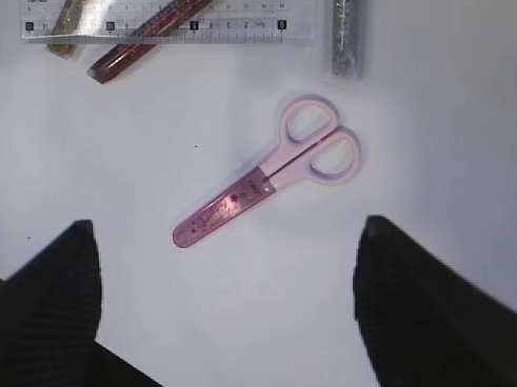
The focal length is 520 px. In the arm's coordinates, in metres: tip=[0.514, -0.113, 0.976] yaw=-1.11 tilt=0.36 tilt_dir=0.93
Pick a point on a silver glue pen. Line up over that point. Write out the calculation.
Silver glue pen: pixel (348, 65)
Where the gripper would land: (271, 134)
Gap right in the image ~ 0.042 m
Gap up in the image ~ 0.040 m
Image right, in the arm's axes = (cos(yaw), sin(yaw)) = (cos(-1.11), sin(-1.11)) = (0.445, -0.896)
Image up, in the arm's axes = (-sin(yaw), cos(yaw)) = (0.896, 0.445)
Move = gap right * image right + gap up * image up = 0.042 * (0.445, -0.896) + 0.040 * (0.896, 0.445) = (0.055, -0.020) m
Goal = tip + move = (0.514, -0.113) + (0.055, -0.020) = (0.569, -0.133) m
Length of the move = sqrt(0.055**2 + (-0.020)**2) = 0.059 m
Already lined up (within 0.02 m)? 0.059 >= 0.02, so no
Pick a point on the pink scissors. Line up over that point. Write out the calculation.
Pink scissors: pixel (289, 164)
Where the gripper would land: (271, 134)
Gap right in the image ~ 0.011 m
Gap up in the image ~ -0.017 m
Image right, in the arm's axes = (cos(yaw), sin(yaw)) = (cos(-1.11), sin(-1.11)) = (0.445, -0.896)
Image up, in the arm's axes = (-sin(yaw), cos(yaw)) = (0.896, 0.445)
Move = gap right * image right + gap up * image up = 0.011 * (0.445, -0.896) + (-0.017) * (0.896, 0.445) = (-0.010, -0.017) m
Goal = tip + move = (0.514, -0.113) + (-0.010, -0.017) = (0.504, -0.130) m
Length of the move = sqrt((-0.010)**2 + (-0.017)**2) = 0.01972 m
Already lined up (within 0.02 m)? 0.01972 < 0.02, so yes
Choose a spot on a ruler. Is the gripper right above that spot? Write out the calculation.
Ruler: pixel (267, 17)
Where the gripper would land: (271, 134)
Gap right in the image ~ -0.002 m
Gap up in the image ~ 0.067 m
Image right, in the arm's axes = (cos(yaw), sin(yaw)) = (cos(-1.11), sin(-1.11)) = (0.445, -0.896)
Image up, in the arm's axes = (-sin(yaw), cos(yaw)) = (0.896, 0.445)
Move = gap right * image right + gap up * image up = -0.002 * (0.445, -0.896) + 0.067 * (0.896, 0.445) = (0.059, 0.032) m
Goal = tip + move = (0.514, -0.113) + (0.059, 0.032) = (0.573, -0.081) m
Length of the move = sqrt(0.059**2 + 0.032**2) = 0.067 m
Lined up (within 0.02 m)? 0.067 >= 0.02, so no
